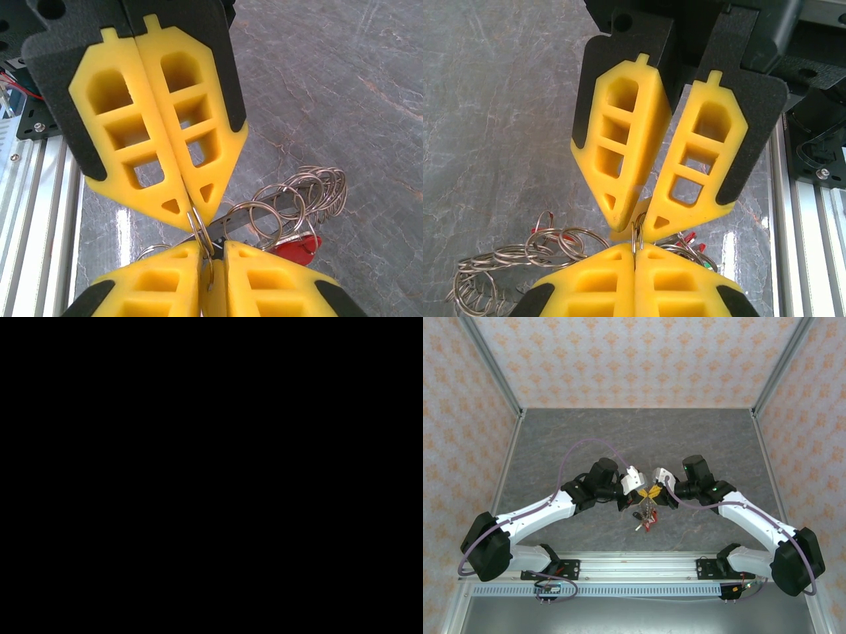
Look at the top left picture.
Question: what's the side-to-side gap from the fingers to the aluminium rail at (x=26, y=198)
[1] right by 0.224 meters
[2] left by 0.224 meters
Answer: 2

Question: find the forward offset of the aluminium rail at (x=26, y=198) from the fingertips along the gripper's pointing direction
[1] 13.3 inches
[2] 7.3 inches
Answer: 2

